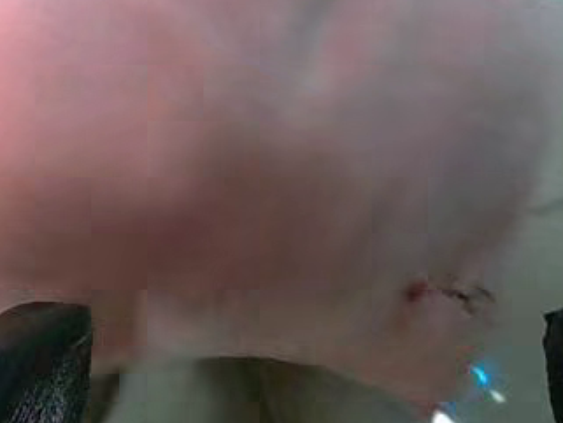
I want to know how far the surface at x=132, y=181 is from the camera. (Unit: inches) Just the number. 4.7
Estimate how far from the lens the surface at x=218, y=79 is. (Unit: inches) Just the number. 5.2
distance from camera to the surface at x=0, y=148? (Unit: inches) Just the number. 4.3
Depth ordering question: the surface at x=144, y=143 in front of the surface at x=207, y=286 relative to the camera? yes
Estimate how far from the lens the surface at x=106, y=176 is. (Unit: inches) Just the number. 4.6
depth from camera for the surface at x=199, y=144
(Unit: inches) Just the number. 5.1
